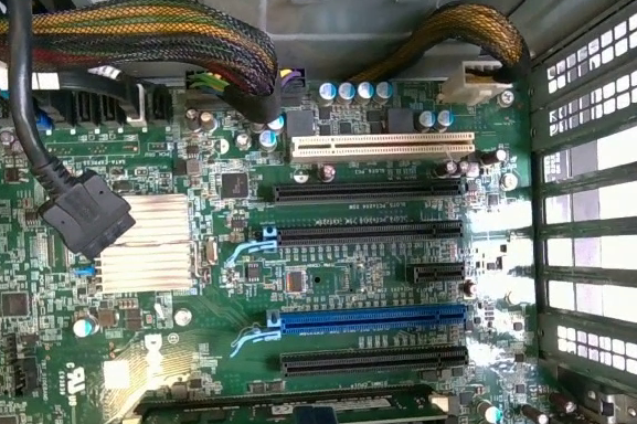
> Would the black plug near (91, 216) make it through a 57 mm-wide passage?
yep
